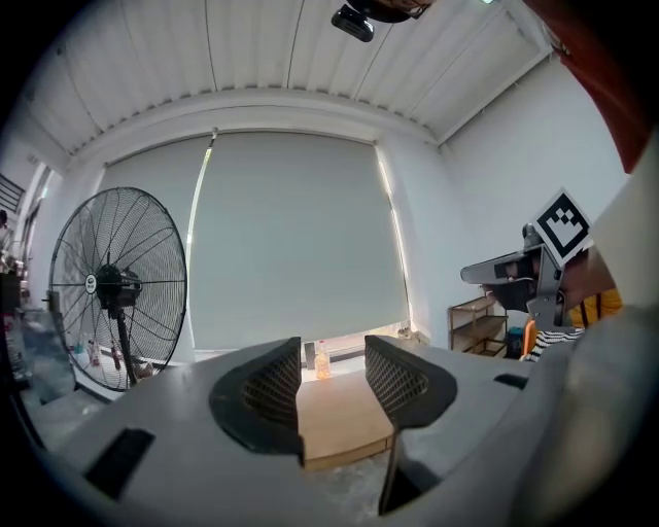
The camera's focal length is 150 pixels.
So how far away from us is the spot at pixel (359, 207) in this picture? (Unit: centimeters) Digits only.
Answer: 134.6
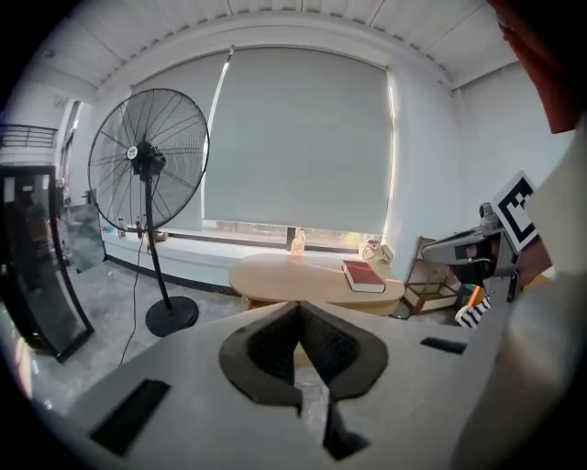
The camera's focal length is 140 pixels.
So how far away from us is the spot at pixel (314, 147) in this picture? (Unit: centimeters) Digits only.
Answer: 106.8
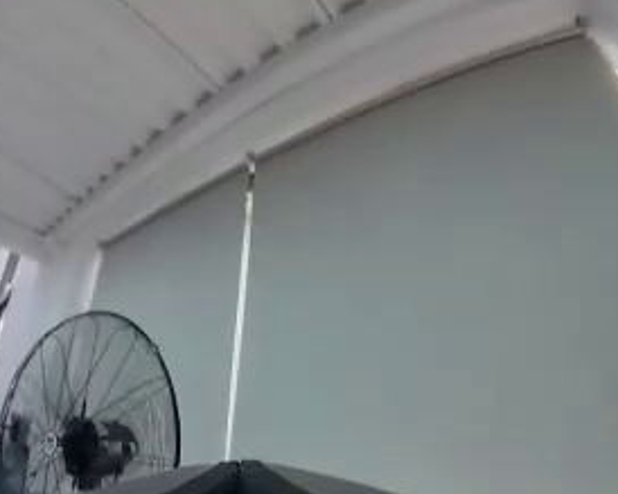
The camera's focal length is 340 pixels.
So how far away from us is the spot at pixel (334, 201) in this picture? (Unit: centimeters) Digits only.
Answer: 152.1
